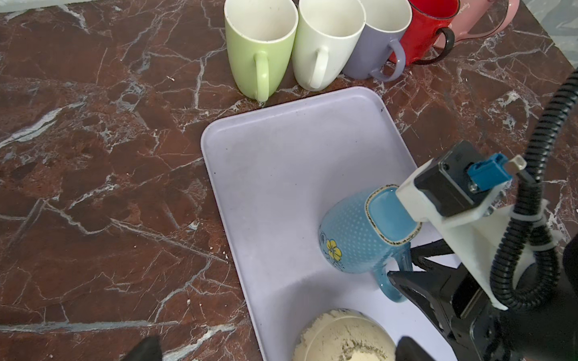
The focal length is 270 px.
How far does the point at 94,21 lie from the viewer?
39.8 centimetres

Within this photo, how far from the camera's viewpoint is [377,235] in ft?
0.781

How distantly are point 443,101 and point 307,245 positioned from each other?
32.5 centimetres

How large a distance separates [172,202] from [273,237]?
127mm

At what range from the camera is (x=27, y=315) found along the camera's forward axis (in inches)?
10.00

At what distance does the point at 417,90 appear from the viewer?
1.484ft

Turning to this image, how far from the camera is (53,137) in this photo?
1.068 feet

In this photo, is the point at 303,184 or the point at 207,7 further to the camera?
the point at 207,7

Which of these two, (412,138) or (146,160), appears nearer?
(146,160)

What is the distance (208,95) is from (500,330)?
38.5 centimetres

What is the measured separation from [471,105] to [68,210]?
23.15 inches

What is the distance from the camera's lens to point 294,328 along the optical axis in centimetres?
28.7

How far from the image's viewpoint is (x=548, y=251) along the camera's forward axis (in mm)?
157

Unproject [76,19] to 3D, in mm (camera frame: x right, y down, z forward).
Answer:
(-305, -214, 394)

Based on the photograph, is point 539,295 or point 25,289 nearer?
point 539,295

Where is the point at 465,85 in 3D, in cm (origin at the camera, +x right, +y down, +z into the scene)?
(29.5, -14.8, 47.5)

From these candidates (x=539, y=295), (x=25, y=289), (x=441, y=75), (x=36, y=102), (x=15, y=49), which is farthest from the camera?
(x=441, y=75)

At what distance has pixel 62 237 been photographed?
286 mm

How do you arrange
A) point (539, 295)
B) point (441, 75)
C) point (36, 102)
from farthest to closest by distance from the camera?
point (441, 75), point (36, 102), point (539, 295)

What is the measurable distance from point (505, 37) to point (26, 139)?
0.781 m

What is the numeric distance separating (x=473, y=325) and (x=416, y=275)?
6.1 centimetres

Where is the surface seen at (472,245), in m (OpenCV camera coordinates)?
(0.117, 0.040, 0.175)

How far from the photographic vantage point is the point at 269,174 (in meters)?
0.351
